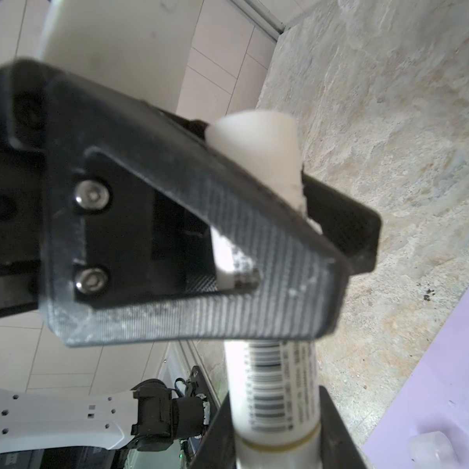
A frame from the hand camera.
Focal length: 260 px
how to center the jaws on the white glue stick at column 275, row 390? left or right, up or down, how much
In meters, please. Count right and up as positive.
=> (+0.002, +0.032)
